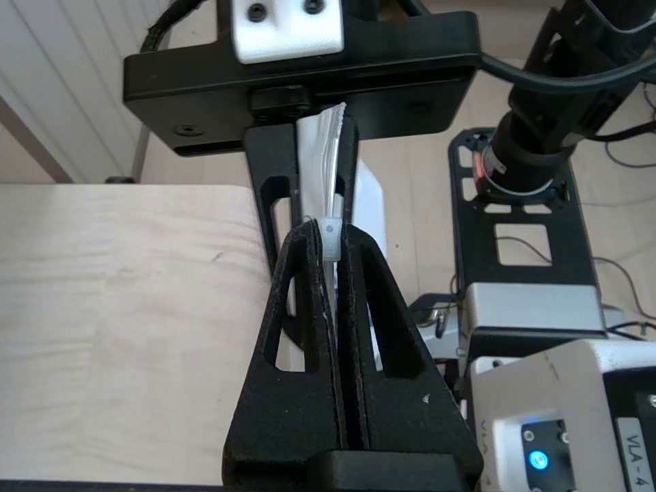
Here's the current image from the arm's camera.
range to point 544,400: 335 mm
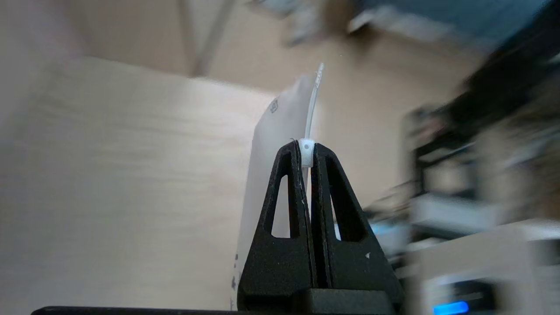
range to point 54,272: 258 mm
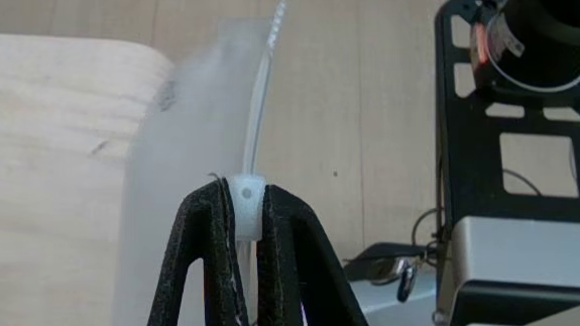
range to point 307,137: 1258 mm
